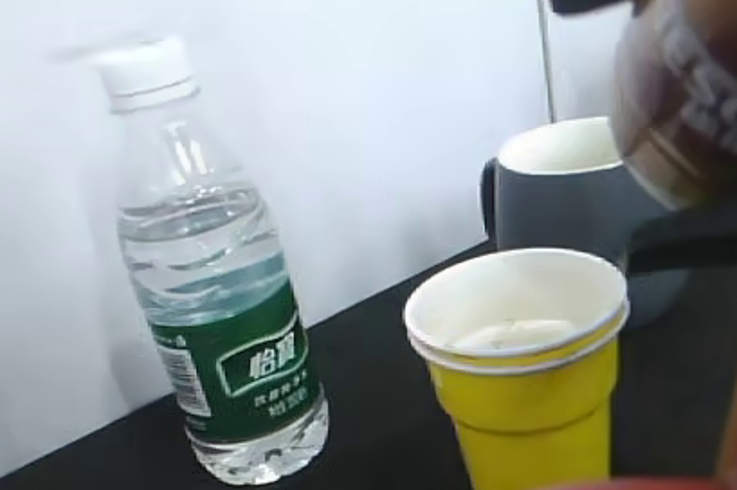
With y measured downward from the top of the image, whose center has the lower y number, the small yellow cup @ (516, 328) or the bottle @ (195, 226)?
the bottle

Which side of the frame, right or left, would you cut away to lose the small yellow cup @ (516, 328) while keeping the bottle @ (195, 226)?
right

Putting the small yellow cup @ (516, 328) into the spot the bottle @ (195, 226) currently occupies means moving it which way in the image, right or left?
left

